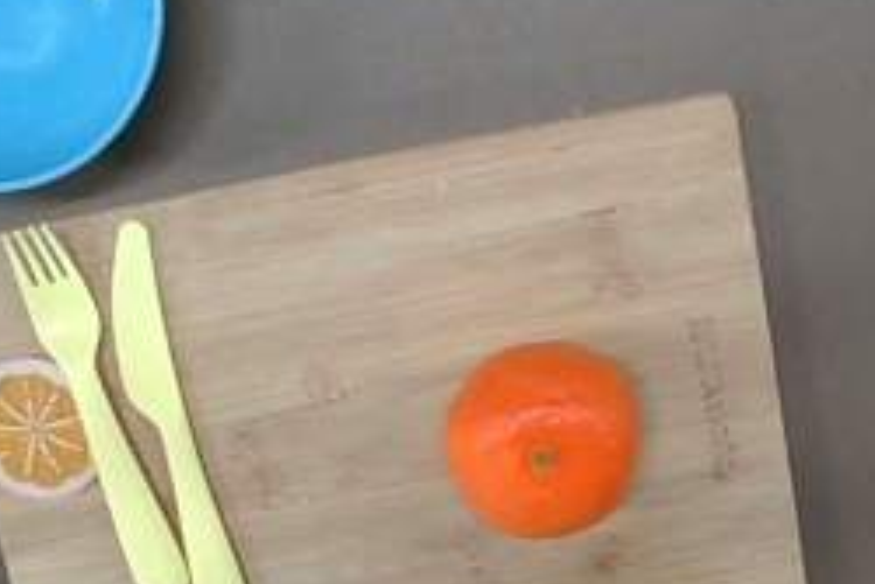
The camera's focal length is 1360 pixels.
In the real world, how wide is the orange located at 540,435? Answer in cm. No need to be exact. Answer: 7 centimetres
What's the depth of the cutting board located at 337,295 in this frame? Answer in cm. No need to be exact. Answer: 53 centimetres
